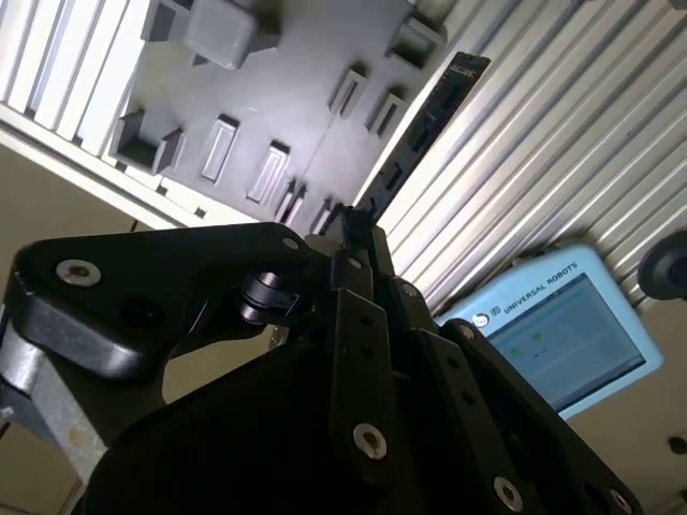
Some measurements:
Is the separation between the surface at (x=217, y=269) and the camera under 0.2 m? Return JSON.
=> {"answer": true}
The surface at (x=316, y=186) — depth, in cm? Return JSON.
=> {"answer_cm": 38}
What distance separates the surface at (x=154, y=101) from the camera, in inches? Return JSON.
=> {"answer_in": 14}
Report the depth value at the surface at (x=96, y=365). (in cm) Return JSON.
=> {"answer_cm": 6}
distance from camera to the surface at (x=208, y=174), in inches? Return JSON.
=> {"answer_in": 15}
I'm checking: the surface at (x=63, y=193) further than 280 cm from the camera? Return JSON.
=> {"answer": false}
